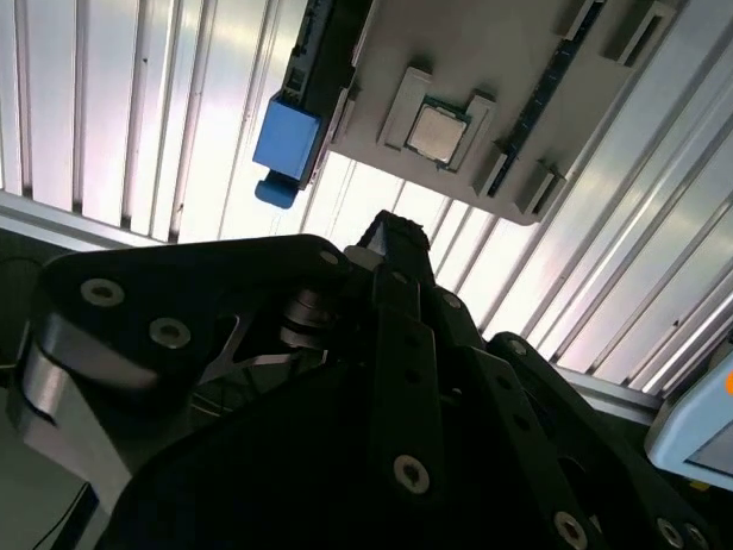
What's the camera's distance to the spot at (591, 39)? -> 296 mm
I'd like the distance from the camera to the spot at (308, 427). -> 73 mm
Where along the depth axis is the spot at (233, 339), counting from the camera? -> 97 mm
